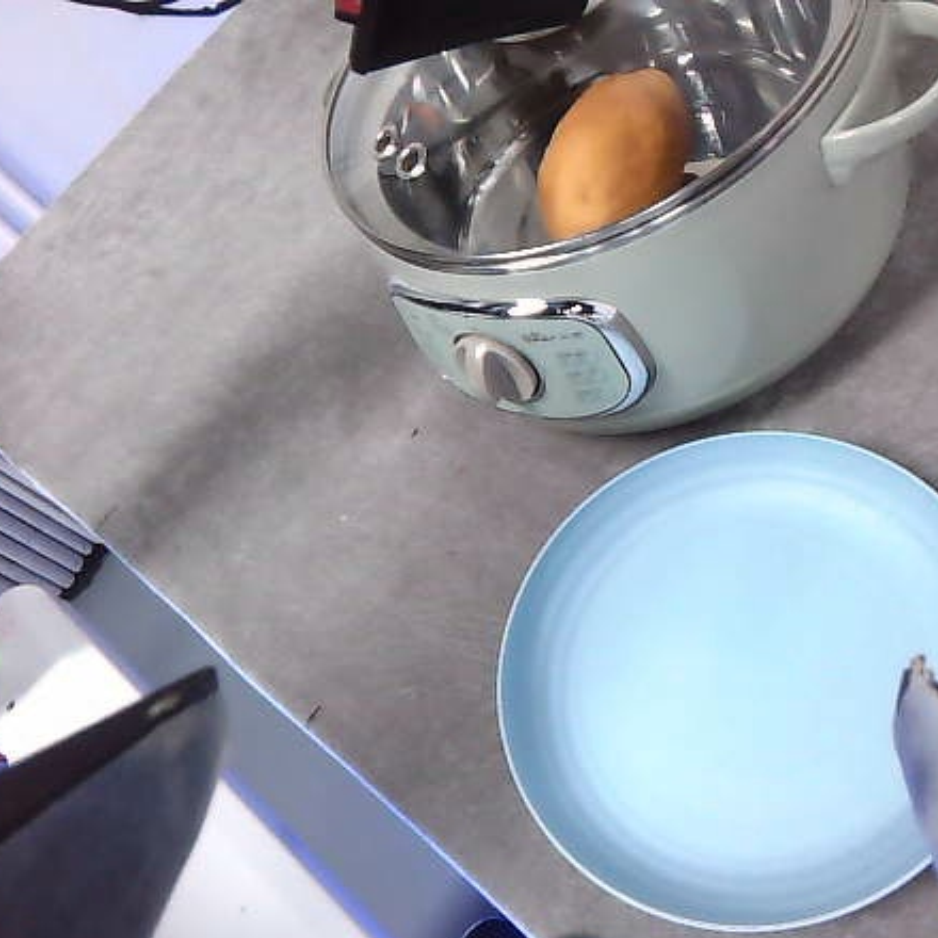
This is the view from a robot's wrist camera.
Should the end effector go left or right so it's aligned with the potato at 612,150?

The potato at 612,150? right.

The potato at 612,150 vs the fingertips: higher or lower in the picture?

In the picture, the potato at 612,150 appears higher than the fingertips.

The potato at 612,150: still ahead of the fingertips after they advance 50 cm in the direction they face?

No.

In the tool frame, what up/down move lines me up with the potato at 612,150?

Go 6.6 cm up.

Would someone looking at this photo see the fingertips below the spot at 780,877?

No.

